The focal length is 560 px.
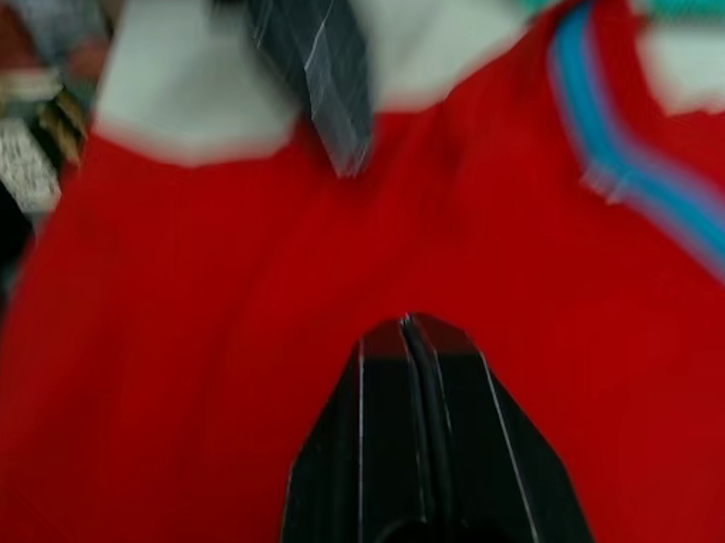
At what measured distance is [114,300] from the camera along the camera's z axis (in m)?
0.151

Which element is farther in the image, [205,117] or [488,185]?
[205,117]

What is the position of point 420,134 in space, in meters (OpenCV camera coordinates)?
(0.019, -0.044, 0.179)

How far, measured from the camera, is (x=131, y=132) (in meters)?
0.212

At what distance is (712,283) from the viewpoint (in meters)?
0.141

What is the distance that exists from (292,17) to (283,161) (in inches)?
1.76

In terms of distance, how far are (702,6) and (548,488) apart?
248 mm

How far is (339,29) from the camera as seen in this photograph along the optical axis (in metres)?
0.159

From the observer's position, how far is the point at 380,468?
60mm

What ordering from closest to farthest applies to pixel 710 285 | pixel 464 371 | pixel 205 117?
pixel 464 371
pixel 710 285
pixel 205 117

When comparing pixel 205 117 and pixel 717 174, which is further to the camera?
pixel 205 117

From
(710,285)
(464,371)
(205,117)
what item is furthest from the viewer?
(205,117)

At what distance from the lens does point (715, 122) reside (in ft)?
0.579

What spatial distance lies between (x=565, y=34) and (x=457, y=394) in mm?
155

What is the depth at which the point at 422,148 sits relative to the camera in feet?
0.578

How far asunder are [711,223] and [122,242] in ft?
0.545

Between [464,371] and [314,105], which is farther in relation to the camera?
[314,105]

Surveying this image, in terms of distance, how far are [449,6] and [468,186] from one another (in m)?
0.142

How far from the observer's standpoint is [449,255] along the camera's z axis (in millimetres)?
151

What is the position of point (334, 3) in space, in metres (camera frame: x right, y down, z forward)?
(-0.008, -0.077, 0.162)

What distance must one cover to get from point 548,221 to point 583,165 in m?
0.024

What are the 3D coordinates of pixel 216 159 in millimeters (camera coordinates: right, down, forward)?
(-48, -37, 185)

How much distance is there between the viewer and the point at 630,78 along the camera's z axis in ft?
0.561
